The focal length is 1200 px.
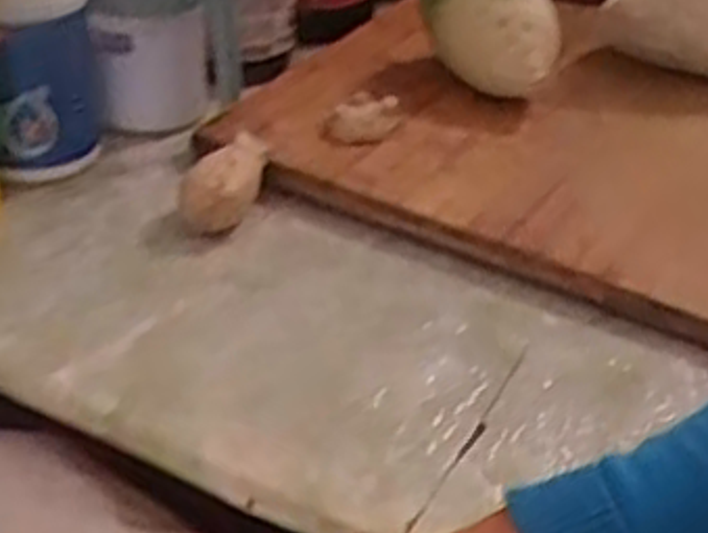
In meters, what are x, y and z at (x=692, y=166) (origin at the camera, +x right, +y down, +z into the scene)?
(0.209, -0.062, 0.735)

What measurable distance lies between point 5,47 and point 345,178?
201 millimetres

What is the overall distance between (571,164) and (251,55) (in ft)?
0.762

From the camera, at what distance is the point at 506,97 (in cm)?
78.5

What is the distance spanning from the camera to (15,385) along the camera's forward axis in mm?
570

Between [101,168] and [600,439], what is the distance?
0.350 metres

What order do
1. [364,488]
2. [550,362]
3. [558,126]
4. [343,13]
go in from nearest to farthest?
[364,488] < [550,362] < [558,126] < [343,13]

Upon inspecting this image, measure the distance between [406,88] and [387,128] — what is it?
0.168 feet

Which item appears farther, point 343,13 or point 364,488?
point 343,13

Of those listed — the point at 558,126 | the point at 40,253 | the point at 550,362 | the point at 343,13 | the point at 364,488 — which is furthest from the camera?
the point at 343,13

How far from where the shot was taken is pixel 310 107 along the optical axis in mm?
758

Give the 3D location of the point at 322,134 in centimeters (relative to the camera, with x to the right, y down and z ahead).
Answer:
(-1.9, -8.0, 73.3)

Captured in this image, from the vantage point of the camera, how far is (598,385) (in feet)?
1.884

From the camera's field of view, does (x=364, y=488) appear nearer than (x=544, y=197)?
Yes

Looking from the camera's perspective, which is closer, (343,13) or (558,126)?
(558,126)

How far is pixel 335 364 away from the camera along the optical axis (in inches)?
23.01

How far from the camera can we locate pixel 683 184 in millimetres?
709

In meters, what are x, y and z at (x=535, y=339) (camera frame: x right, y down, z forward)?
(0.093, 0.037, 0.607)

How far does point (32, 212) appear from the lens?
0.691 meters

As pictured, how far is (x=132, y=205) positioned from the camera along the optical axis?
694 mm

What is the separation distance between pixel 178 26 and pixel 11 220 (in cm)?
16.8

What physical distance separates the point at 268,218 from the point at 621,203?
20.0 cm

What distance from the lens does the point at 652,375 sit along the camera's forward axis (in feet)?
1.929
